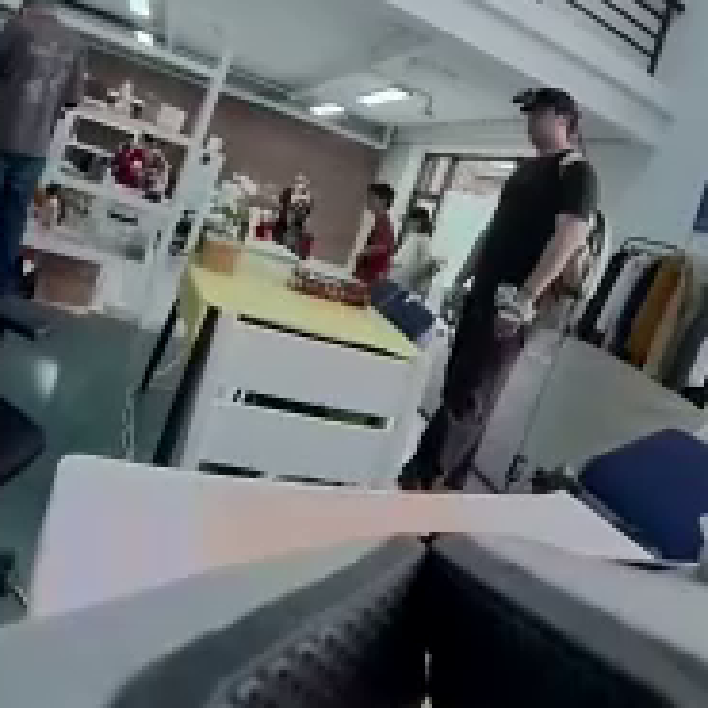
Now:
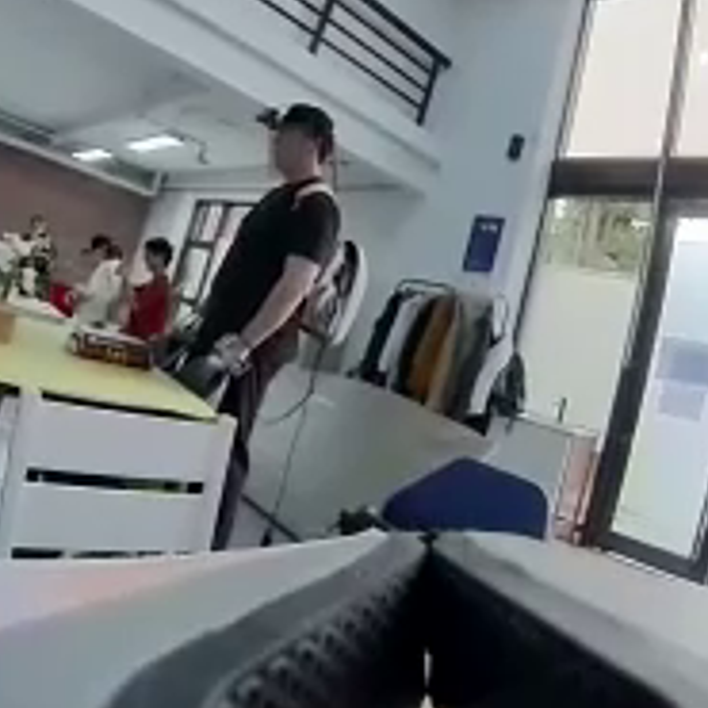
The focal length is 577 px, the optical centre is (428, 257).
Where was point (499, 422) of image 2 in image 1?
out of view
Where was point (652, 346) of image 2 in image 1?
out of view
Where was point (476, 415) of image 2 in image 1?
[695, 386]
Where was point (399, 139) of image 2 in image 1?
[629, 89]
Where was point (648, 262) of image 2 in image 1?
out of view
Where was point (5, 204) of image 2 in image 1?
[252, 156]
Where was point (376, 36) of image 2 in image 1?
out of view
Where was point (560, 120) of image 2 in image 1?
out of view
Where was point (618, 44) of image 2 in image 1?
out of view
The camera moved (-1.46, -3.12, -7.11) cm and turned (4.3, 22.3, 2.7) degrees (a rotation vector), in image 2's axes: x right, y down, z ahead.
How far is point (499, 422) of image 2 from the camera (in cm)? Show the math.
Match in image 1: out of view, so can't triangulate
Depth by eye: about 364.9 cm
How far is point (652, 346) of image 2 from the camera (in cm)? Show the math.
Match in image 1: out of view, so can't triangulate
Depth by eye: about 369.7 cm
